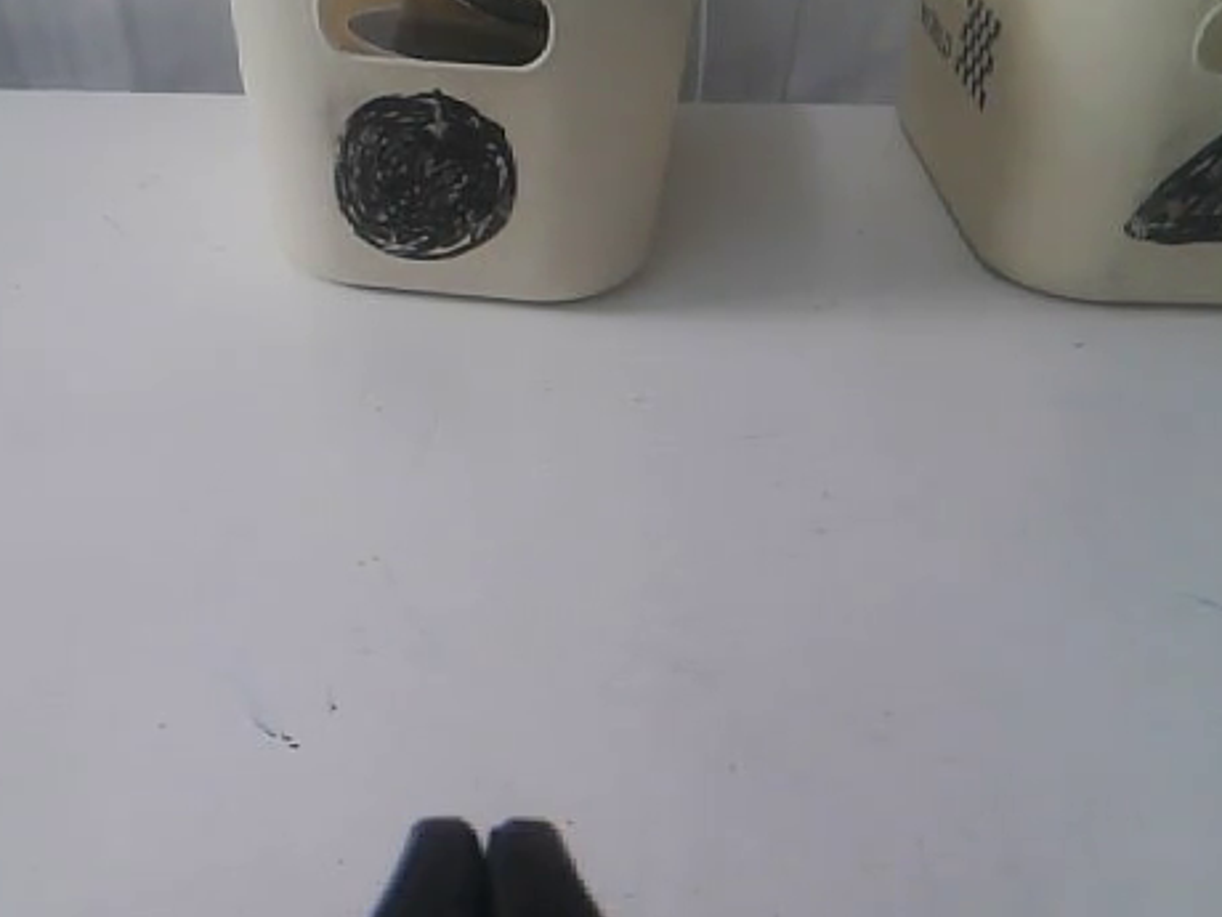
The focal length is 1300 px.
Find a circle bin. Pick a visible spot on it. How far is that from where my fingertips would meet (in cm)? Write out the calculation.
Where the fingertips would meet: at (483, 914), depth ≈ 12.0 cm
Circle bin: at (466, 139), depth ≈ 45.2 cm
Ahead = object depth − fingertip depth = 45.2 − 12.0 = 33.2 cm
Right of the fingertips ≈ -0.1 cm
Down from the fingertips ≈ -17.9 cm
Distance = √(ahead² + right² + down²) = √(33.2² + (-0.1)² + (-17.9)²) = 37.7 cm
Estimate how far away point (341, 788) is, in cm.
31.5
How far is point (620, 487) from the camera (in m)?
0.416
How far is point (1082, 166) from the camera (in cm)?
46.5
